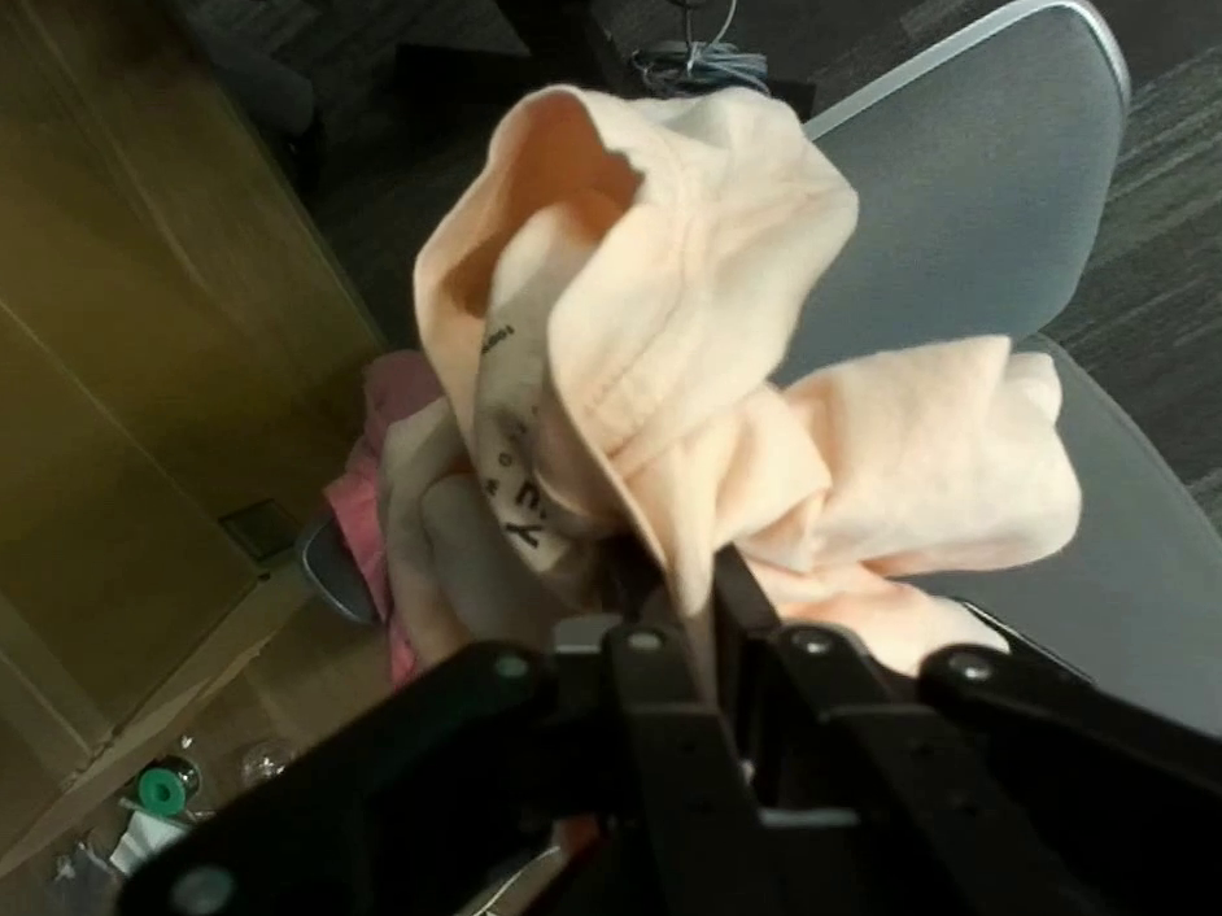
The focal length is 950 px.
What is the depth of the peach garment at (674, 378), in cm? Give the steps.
Actual size ≈ 11.3 cm
Opposite edges: (437, 375), (1057, 385)
Size in the image = √((1057 - 437)² + (385 - 375)²) = 620 px
Depth = focal length · actual size / size in the image = 950 · 11.3 / 620 = 17.3 cm
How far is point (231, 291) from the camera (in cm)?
83.8
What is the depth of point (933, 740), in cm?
9.9
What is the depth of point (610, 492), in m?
0.15
